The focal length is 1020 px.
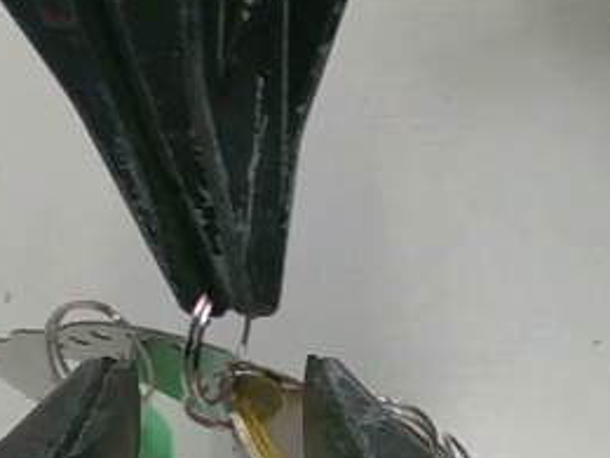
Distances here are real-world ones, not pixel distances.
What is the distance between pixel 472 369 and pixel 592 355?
44 millimetres

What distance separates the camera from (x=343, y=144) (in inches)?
17.10

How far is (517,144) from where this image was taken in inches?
16.80

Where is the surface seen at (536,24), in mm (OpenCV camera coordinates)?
(99, -89, 455)

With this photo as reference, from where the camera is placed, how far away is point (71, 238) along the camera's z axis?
0.425 m

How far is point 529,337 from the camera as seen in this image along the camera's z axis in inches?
15.22

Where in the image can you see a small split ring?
(205, 322)

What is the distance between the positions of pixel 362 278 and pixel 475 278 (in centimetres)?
4.3

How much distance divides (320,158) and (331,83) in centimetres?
3.9

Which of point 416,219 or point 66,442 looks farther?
point 416,219

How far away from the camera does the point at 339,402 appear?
0.388 feet

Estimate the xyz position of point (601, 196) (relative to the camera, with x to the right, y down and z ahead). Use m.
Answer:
(0.116, -0.013, 0.412)

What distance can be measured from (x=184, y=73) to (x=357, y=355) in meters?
0.269

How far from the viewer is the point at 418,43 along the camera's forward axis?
0.456 metres

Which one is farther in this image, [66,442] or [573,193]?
[573,193]

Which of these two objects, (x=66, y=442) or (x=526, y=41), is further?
(x=526, y=41)

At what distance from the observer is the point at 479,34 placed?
1.493 feet

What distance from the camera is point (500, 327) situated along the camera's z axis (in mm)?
390
